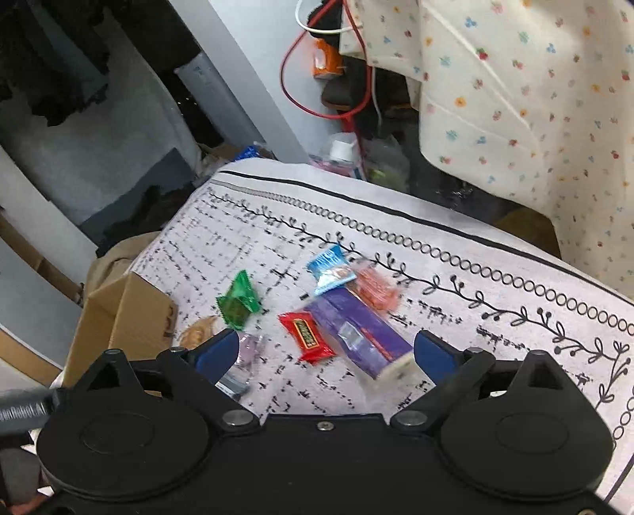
### The red bar @ column 305, row 335 vs the floral fabric @ column 535, row 99, which is nearer the lens?
floral fabric

### pixel column 388, row 67 further from lens than pixel column 358, row 195
(Y/N)
N

### Tell me the distance from the viewpoint to pixel column 545, row 136. [centimetres] Digits only.
16.3

### Pixel column 329, row 178 or pixel column 451, row 269: which one is farther away from the camera?
pixel column 329, row 178

### How much depth separates pixel column 491, row 303 from pixel column 323, row 192 in centimetres? Digits only.
17.0

### Distance between the red bar @ column 305, row 335 and the floral fabric @ column 535, row 99 please
[centimetres] Digits only.
26.8

